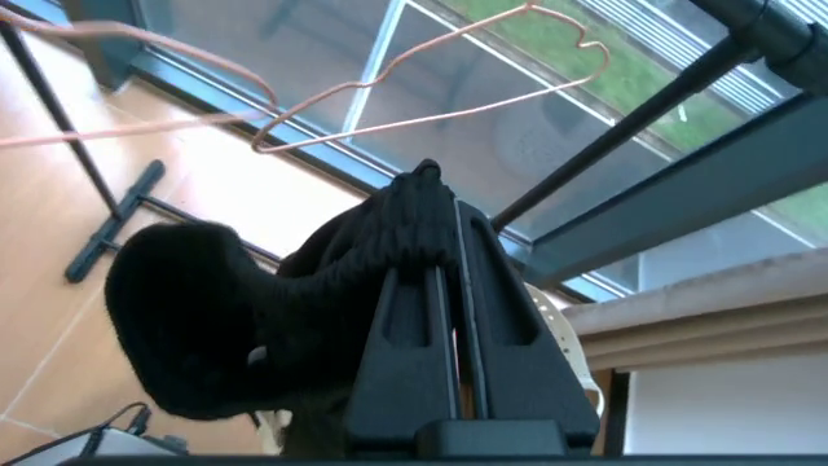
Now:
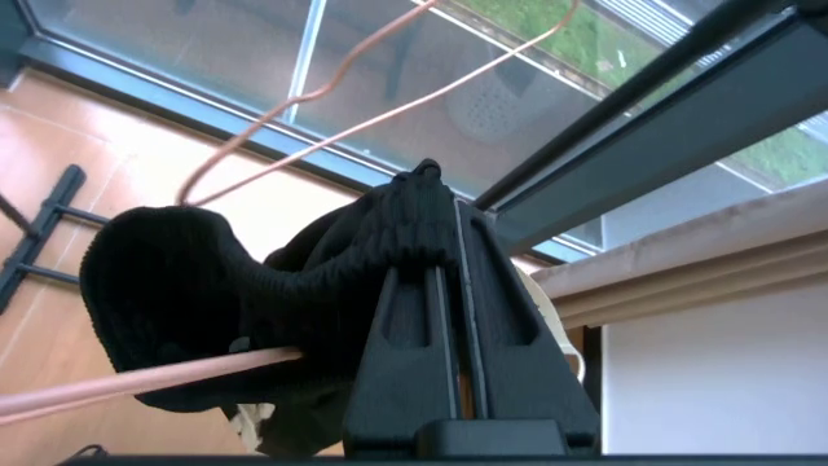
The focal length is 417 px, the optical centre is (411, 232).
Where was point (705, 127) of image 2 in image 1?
[742, 176]
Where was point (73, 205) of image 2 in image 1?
[152, 194]
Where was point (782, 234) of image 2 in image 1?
[819, 290]
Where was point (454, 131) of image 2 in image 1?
[497, 162]
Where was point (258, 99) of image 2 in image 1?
[324, 120]
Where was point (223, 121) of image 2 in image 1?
[287, 134]
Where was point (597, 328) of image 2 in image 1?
[625, 373]
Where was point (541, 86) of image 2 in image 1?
[587, 128]
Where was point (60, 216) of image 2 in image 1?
[140, 203]
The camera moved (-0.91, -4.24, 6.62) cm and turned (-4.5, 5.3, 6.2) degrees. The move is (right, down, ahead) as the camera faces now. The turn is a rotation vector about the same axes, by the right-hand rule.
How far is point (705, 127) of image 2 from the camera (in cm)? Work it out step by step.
Same point in image 1: (742, 176)
Lens distortion: small
With the camera's turn undone = (742, 176) rotated by (4.5, -5.3, -6.2) degrees = (679, 115)
Parallax in x = 679 - 705 = -26 px
Pixels from centre = 679 - 411 = 268 px
Depth = (focal length × move right - pixels from centre × move ahead) / parallax = (417 × (-0.91) - 268 × 6.62) / (-26) = (-379.47 - 1774.16) / (-26) = -2153.63 / (-26) = 82.8 cm
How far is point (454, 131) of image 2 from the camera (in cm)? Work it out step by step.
Same point in image 1: (497, 162)
Lens distortion: small
With the camera's turn undone = (497, 162) rotated by (4.5, -5.3, -6.2) degrees = (449, 122)
Parallax in y = 122 - 131 = -9 px, too small to triangulate
Depth ≈ 118.1 cm
